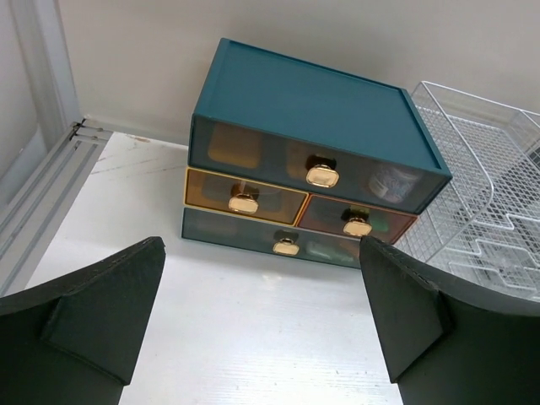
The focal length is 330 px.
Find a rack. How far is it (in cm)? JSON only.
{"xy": [501, 183], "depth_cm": 65.5}
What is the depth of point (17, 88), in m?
0.59
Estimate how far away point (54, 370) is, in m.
0.08
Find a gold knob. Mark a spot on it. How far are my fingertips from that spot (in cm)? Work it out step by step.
Where the fingertips would meet: pixel (259, 243), depth: about 14.9 cm
Gold knob: pixel (285, 246), depth: about 50.3 cm
Ahead = object depth - fingertip depth = 50.3 - 14.9 = 35.4 cm
Right of the fingertips: about 2.6 cm
Down from the fingertips: about 4.4 cm
Total distance = sqrt(ahead^2 + right^2 + down^2) = sqrt(35.4^2 + 2.6^2 + 4.4^2) = 35.8 cm
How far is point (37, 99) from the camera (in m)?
0.66
